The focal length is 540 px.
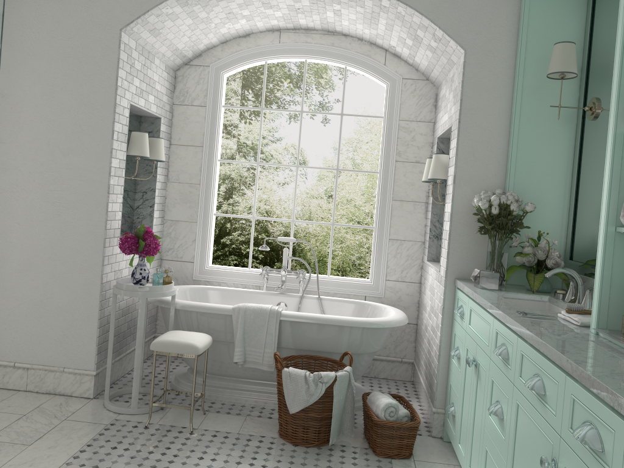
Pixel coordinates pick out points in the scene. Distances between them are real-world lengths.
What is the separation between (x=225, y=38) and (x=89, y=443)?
11.7 feet

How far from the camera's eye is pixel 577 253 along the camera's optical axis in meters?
3.52

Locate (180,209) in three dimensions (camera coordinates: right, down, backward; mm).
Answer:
(-1269, -19, -5195)

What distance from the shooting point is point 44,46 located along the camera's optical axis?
4.03m

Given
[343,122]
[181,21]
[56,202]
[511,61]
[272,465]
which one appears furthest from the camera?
[343,122]

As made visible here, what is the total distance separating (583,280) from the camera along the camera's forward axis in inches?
133

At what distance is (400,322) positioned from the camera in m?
4.14

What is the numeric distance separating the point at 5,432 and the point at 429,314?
309cm

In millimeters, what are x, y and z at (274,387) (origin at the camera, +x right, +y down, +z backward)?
(-295, 1383, -4244)

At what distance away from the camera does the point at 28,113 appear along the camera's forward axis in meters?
4.04

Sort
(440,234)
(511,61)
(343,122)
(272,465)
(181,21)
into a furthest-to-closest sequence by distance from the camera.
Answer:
(343,122) → (440,234) → (181,21) → (511,61) → (272,465)

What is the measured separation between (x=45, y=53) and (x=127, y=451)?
287 cm

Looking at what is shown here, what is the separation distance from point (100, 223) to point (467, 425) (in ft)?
9.40

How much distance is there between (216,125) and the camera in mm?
5161

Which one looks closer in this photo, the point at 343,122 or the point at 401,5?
the point at 401,5

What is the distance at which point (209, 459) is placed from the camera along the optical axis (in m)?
3.25

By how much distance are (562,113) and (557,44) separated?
1.61 ft

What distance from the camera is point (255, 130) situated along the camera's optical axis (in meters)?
10.3

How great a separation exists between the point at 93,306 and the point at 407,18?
3174mm

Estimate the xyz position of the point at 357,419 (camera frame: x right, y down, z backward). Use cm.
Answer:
(34, 156, -405)

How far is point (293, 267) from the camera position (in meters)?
10.3

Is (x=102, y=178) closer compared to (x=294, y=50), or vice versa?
(x=102, y=178)
